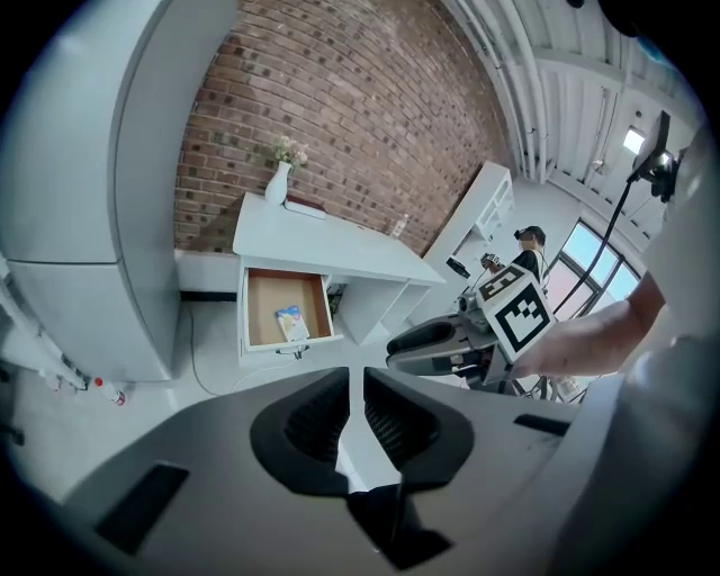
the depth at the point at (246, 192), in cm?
76.0 cm.
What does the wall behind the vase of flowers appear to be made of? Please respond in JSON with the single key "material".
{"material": "brick"}
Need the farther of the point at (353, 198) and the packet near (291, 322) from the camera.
The point at (353, 198).
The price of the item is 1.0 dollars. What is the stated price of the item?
The stated price of the item is 1.0 dollars.
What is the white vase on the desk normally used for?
A vase is normally used for holding and displaying flowers.
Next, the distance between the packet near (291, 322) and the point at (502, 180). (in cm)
230.7 cm.
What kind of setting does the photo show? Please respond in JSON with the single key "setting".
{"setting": "indoor room"}
